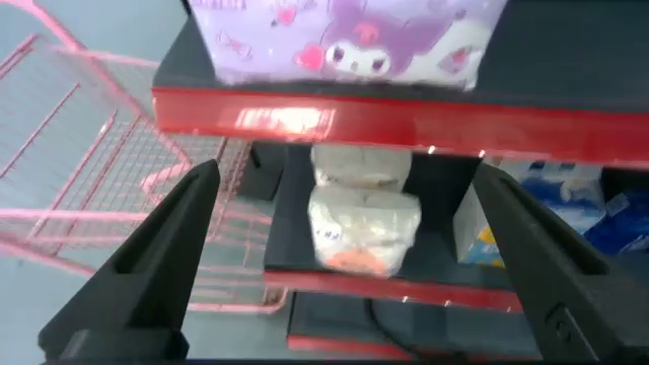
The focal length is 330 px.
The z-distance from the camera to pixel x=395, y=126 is 25.6 cm.
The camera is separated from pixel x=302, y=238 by 63.2 cm.
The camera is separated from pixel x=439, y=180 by 68.9 cm.
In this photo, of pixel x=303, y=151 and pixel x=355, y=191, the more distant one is pixel x=303, y=151.
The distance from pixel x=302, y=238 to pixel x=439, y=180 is 30.8 cm.
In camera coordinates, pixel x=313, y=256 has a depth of 61.2 cm.
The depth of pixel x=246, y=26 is 20.6 cm.
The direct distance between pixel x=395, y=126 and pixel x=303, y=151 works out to 48.1 cm.
